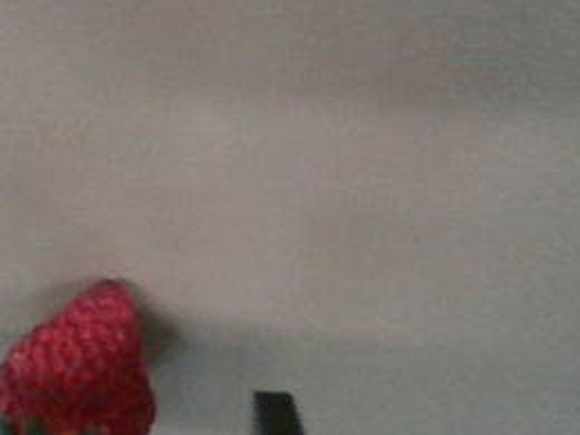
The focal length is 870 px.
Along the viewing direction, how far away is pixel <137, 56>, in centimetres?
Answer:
14.9 cm
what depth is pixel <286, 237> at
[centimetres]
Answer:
16.7 cm
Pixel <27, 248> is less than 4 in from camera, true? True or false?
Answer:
false
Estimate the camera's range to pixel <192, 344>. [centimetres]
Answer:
17.7 cm
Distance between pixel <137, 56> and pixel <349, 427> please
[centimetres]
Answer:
8.9 cm
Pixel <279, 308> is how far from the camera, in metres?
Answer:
0.174 m
